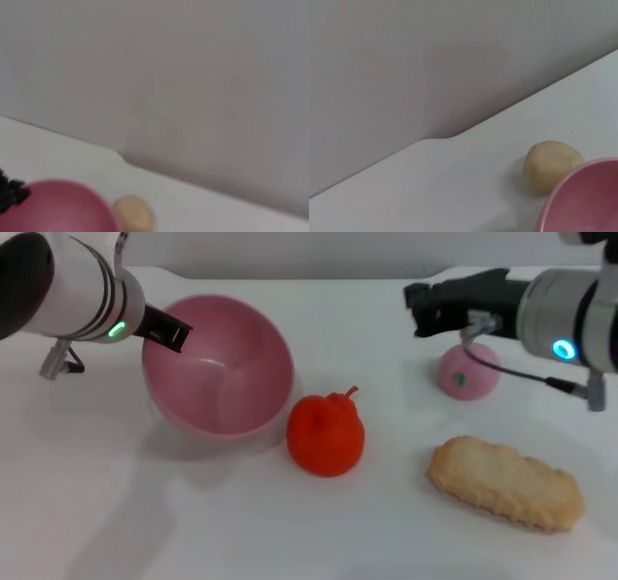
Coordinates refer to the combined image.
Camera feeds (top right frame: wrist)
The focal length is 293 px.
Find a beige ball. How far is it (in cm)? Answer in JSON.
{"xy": [553, 166], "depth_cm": 29.4}
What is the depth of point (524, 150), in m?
0.359
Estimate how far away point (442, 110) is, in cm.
39.2
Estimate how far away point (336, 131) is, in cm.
34.4
